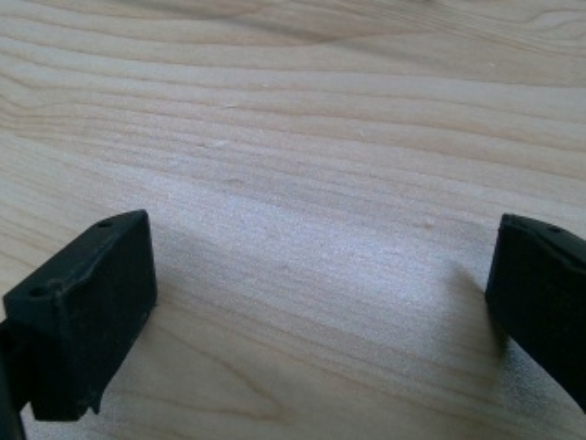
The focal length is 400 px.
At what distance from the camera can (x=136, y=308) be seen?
3.17 inches

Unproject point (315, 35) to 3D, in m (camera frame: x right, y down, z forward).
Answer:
(0.008, -0.066, 0.142)

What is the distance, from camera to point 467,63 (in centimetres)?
13.7

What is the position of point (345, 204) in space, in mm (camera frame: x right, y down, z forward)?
(15, -4, 112)

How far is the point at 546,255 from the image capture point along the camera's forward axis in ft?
0.24

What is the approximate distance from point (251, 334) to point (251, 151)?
5.4 centimetres

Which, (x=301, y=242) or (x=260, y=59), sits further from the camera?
(x=260, y=59)

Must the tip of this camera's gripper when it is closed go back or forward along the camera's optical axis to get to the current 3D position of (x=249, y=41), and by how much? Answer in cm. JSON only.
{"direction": "forward", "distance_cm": 2.8}

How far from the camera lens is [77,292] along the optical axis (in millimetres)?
61

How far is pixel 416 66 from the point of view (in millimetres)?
136

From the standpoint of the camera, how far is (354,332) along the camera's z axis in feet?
0.32

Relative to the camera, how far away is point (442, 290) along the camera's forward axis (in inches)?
4.01

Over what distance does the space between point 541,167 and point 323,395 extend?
91 mm

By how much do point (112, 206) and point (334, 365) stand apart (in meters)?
0.07

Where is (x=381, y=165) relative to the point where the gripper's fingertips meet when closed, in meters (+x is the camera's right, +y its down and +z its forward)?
(0.019, -0.022, 0.005)

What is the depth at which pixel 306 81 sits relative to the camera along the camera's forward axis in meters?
0.13

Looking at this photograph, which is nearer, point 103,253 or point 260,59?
point 103,253

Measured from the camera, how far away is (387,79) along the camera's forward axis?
0.13m

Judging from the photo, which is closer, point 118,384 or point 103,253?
point 103,253

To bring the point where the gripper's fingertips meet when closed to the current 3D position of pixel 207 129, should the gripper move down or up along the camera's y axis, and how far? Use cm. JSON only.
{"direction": "up", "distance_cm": 3.5}

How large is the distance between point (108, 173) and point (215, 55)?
5.5cm

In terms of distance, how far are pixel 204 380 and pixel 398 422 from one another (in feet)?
0.15

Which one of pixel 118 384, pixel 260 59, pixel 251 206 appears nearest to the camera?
pixel 118 384

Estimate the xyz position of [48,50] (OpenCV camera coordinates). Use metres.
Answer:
(-0.086, -0.060, 0.138)

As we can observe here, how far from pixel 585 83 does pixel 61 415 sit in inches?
6.72

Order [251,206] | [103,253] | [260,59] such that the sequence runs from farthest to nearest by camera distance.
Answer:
[260,59] > [251,206] > [103,253]

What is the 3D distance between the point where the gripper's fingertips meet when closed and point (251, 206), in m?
0.02
